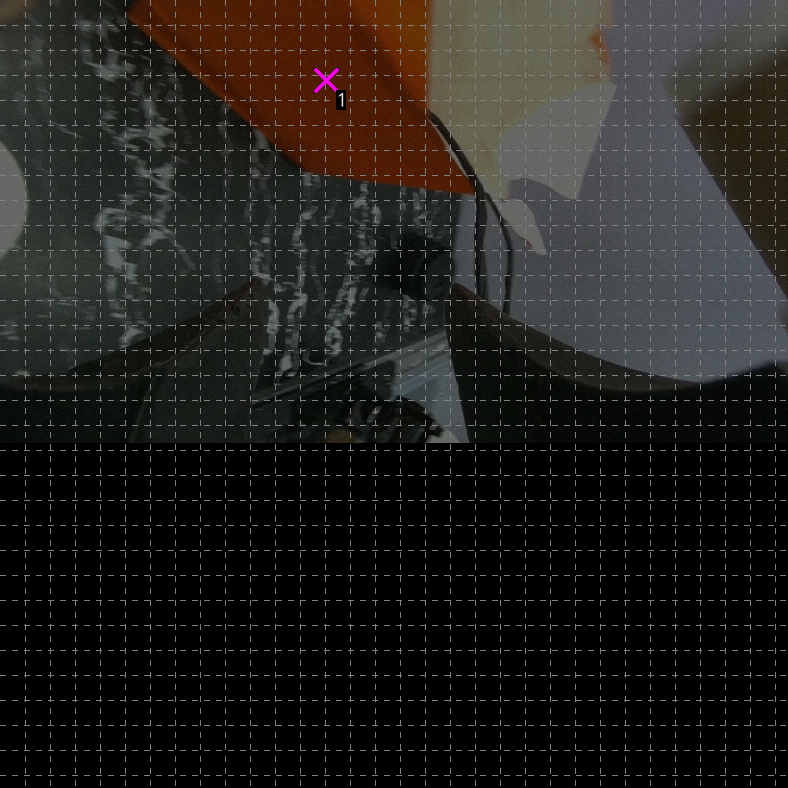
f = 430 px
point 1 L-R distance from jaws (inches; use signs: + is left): 0.7
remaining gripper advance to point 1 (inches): 5.9
